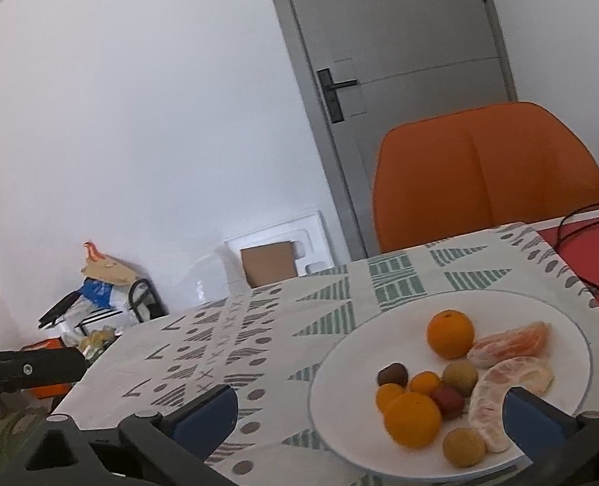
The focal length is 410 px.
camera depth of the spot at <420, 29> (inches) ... 59.6
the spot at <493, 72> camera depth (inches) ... 59.8
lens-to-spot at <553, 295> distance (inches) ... 13.5
